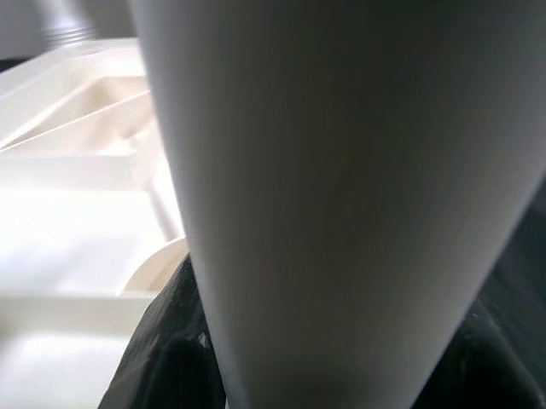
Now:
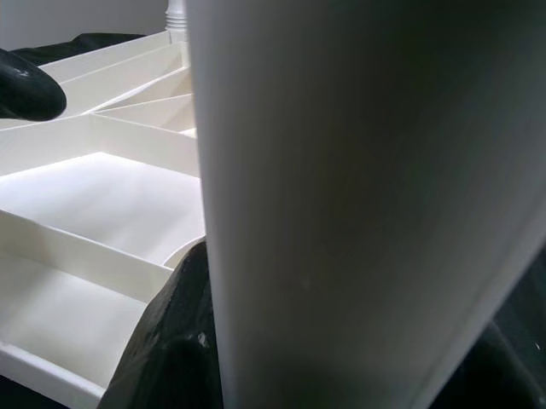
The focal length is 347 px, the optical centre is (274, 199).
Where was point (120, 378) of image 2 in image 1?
on the gripper
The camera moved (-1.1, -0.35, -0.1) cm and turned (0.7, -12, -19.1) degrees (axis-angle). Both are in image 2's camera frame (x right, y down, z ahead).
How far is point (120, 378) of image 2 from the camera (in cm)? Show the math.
Same point in image 1: it moves with the camera, so can't triangulate
Depth: about 5.9 cm
